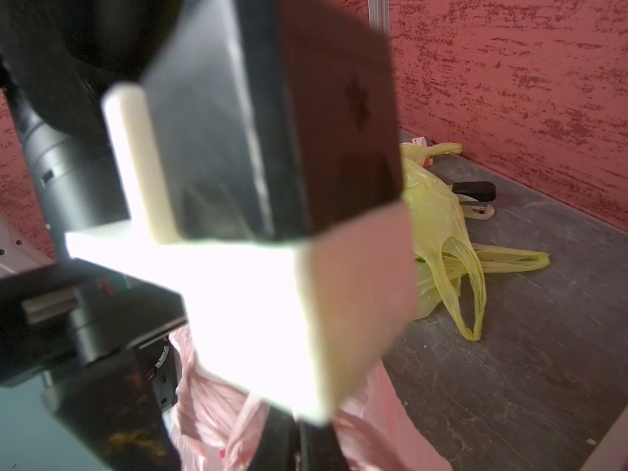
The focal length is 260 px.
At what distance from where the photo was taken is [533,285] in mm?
428

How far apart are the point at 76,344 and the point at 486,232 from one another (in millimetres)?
571

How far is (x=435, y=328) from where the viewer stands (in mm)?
417

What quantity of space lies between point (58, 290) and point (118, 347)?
0.071 feet

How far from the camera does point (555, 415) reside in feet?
1.087

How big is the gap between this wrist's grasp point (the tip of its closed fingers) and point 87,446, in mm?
59

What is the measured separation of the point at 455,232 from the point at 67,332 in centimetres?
46.5

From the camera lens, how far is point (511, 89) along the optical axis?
19.72 inches

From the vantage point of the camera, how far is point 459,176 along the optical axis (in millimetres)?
603

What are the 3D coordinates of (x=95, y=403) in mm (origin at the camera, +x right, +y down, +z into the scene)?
(-57, 41, 64)

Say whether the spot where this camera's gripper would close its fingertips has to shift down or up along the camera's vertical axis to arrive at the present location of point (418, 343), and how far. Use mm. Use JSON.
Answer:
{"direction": "down", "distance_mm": 99}

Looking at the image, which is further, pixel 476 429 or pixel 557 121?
pixel 557 121

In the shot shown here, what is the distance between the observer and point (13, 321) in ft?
0.195

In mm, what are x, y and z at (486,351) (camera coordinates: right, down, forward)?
(232, 147, 385)

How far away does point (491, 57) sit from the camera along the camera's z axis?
50.1cm

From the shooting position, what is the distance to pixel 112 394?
2.63 inches

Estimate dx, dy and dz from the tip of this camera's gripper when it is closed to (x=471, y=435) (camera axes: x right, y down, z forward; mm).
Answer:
(191, 171, 238)

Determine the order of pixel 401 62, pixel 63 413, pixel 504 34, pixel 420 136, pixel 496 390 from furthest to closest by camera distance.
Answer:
pixel 420 136, pixel 401 62, pixel 504 34, pixel 496 390, pixel 63 413

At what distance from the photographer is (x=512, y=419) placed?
1.106ft

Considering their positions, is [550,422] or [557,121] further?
[557,121]

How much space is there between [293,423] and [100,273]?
0.067 meters

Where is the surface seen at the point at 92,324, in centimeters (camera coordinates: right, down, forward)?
(-6.0, 2.3, 6.7)

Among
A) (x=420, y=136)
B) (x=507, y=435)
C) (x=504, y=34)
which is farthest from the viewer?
(x=420, y=136)

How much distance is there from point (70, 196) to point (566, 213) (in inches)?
25.79

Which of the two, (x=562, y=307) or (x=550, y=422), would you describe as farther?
(x=562, y=307)

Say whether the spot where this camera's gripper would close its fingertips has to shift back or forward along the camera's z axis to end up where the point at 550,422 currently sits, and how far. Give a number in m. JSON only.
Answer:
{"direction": "forward", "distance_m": 0.233}

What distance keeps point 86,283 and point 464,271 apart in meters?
0.467
